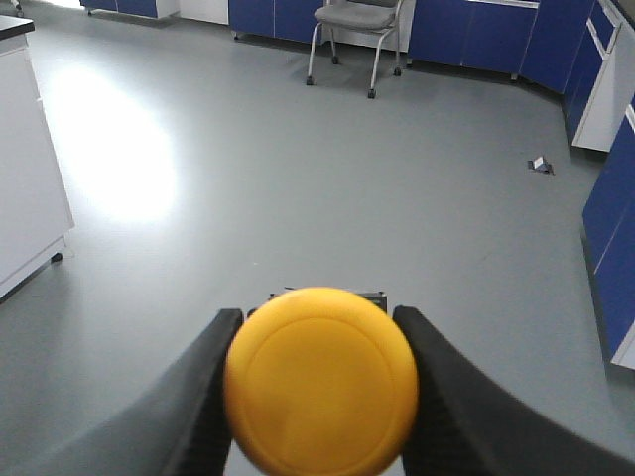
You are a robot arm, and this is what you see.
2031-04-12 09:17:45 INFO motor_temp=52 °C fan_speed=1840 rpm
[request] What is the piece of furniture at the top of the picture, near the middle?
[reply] It is a chair with metal legs.
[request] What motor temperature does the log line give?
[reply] The log line gives a motor temperature of 52 °C.
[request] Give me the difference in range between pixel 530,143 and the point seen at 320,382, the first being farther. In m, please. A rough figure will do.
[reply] 2.6
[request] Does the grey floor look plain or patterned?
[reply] Plain, with a bright reflection
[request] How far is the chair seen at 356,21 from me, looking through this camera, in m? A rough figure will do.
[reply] 3.0
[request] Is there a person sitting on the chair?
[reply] No, it's empty.
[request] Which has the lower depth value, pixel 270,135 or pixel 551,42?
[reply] pixel 270,135
